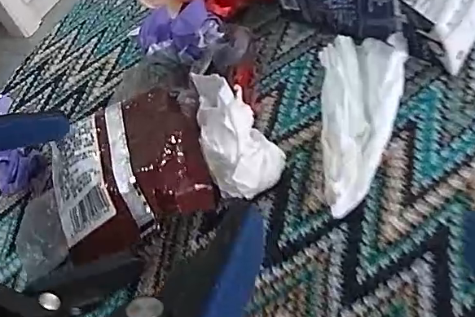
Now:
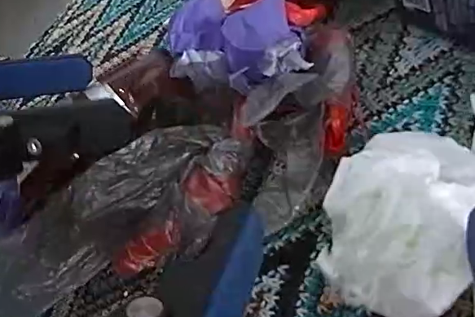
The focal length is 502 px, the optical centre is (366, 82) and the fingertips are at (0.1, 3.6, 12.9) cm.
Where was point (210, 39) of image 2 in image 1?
[164, 35]
